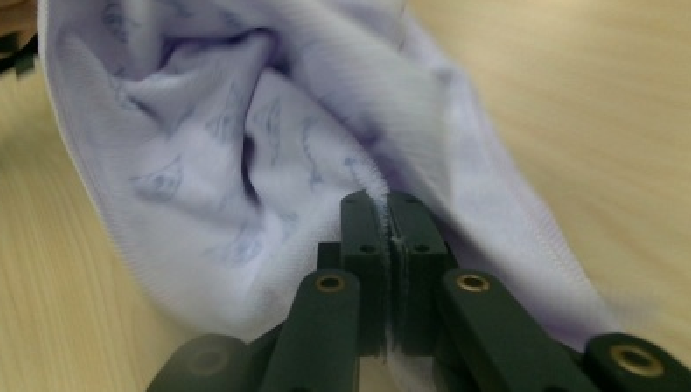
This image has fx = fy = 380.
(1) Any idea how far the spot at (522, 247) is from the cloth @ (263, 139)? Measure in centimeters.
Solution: approx. 10.9cm
